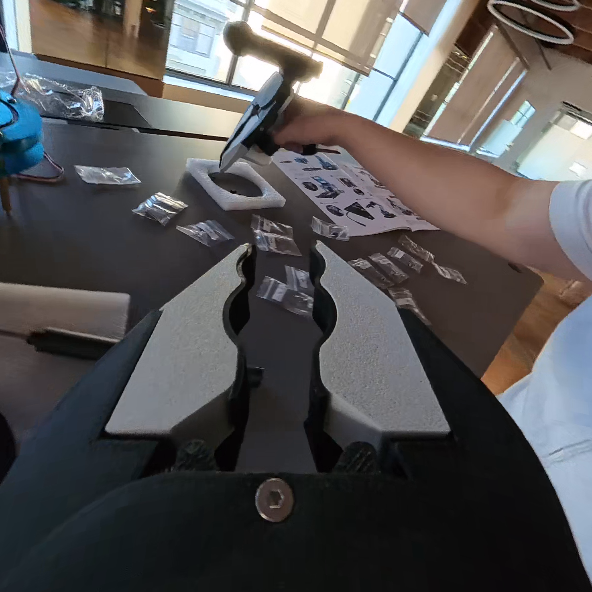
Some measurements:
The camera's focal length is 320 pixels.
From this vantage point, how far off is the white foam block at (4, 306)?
~22.0 centimetres
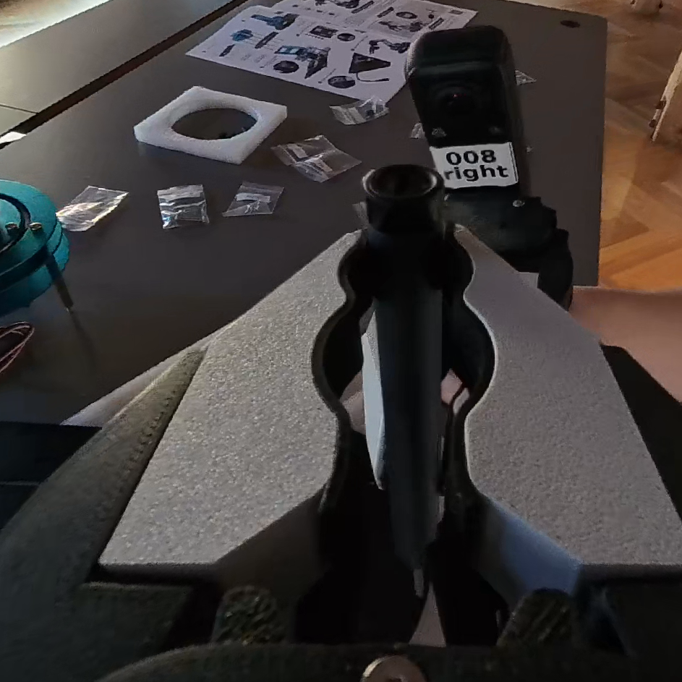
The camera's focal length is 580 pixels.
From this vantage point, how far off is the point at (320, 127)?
~64.2 centimetres
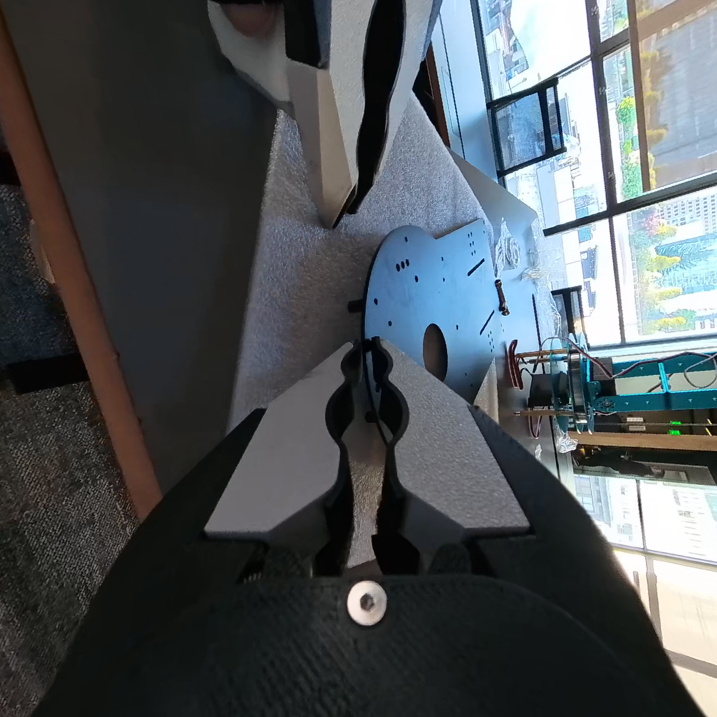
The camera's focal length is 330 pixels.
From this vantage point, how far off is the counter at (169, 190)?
~11.2 centimetres
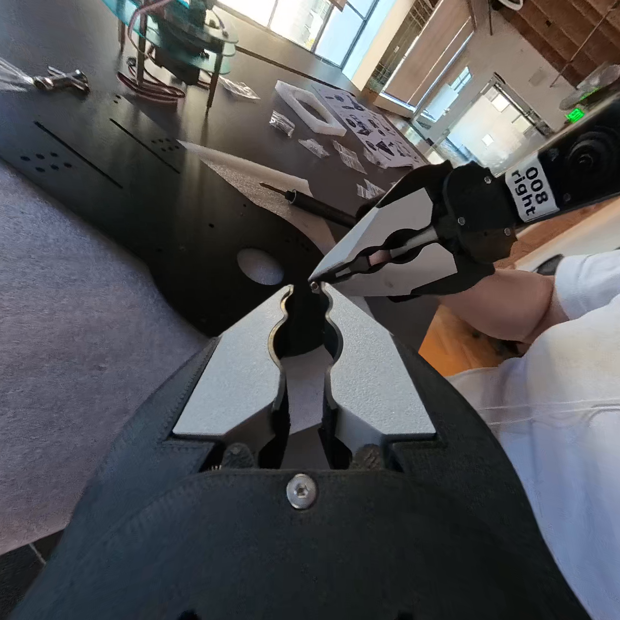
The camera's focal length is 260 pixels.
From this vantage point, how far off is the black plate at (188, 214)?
~20.0 centimetres
